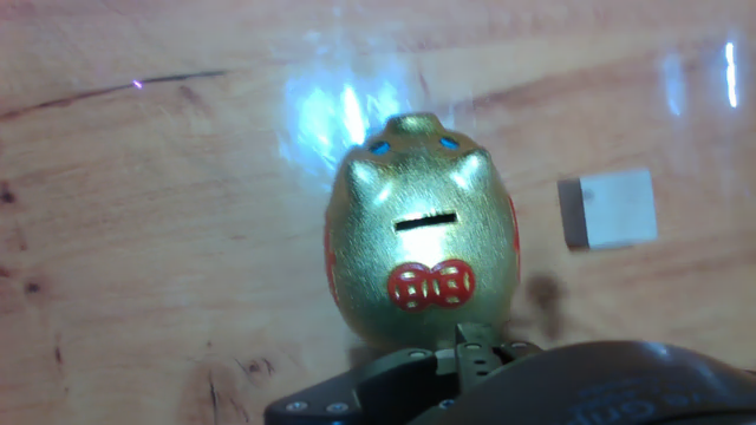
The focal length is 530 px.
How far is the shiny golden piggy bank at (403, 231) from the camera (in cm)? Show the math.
True size ≈ 12.0 cm
Endpoints: (325, 231), (516, 231)
Size in the image = 516 − 325 = 191 px
Depth = focal length × true size / size in the image = 530 × 12.0 / 191 = 33.3 cm
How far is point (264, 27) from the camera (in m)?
0.416
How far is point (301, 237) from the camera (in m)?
0.423
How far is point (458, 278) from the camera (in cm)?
30.5
